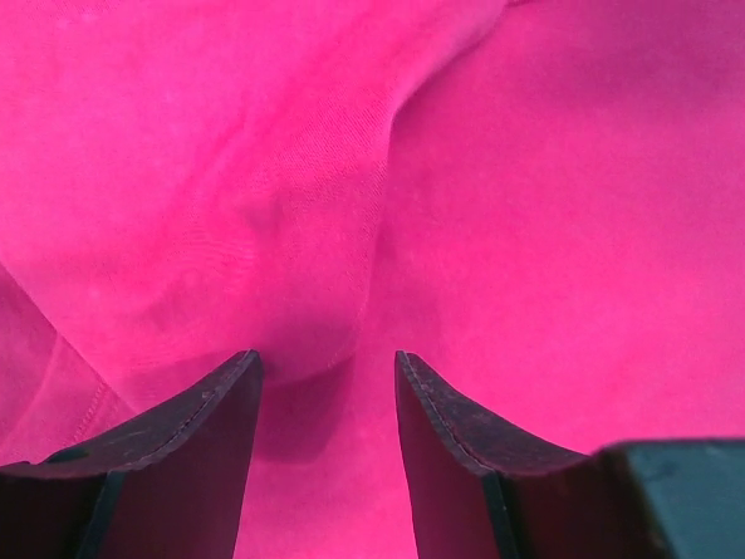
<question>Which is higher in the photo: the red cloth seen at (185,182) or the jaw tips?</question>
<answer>the red cloth seen at (185,182)</answer>
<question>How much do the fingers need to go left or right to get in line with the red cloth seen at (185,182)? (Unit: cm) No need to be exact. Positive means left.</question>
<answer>5</answer>
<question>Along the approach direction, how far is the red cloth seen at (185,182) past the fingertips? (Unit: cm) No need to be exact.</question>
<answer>5</answer>
